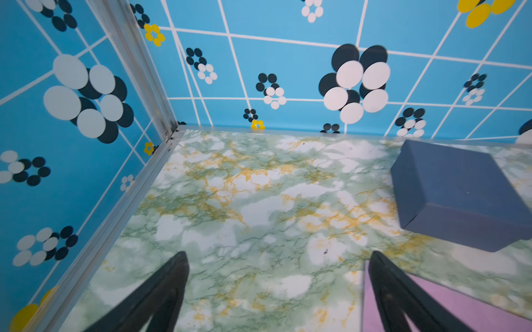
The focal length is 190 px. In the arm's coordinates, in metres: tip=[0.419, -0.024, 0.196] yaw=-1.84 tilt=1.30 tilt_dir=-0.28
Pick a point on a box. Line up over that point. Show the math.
Box: at (460, 204)
Where the gripper would land: (275, 324)
Offset right in the image ≈ 0.247 m
Offset up in the image ≈ 0.101 m
Image right, in the arm's axes = (cos(yaw), sin(yaw)) = (cos(-1.84), sin(-1.84)) = (-0.266, -0.964)
Image up, in the arm's axes = (-sin(yaw), cos(yaw)) = (0.964, -0.266)
Move = offset right · image right + offset up · image up = 0.247 · (-0.266, -0.964) + 0.101 · (0.964, -0.266) = (0.032, -0.265) m
New position = tip + move = (0.419, -0.024) + (0.032, -0.265) = (0.451, -0.289) m
Length of the move = √(0.032² + (-0.265)²) = 0.267 m
Lined up before the move (within 0.02 m)? 0.267 ≥ 0.02, so no
